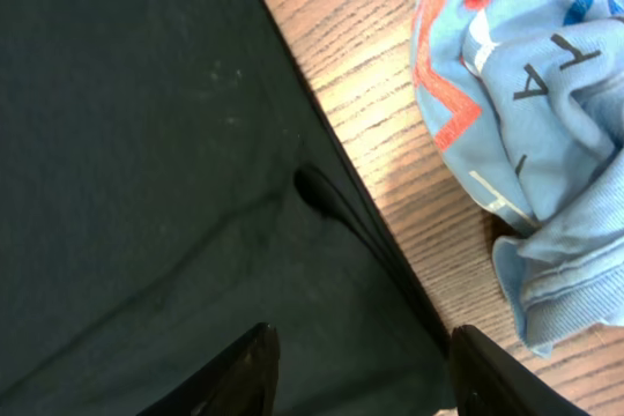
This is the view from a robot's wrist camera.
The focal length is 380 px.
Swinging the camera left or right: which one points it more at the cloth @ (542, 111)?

right

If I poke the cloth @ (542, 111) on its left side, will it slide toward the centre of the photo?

no

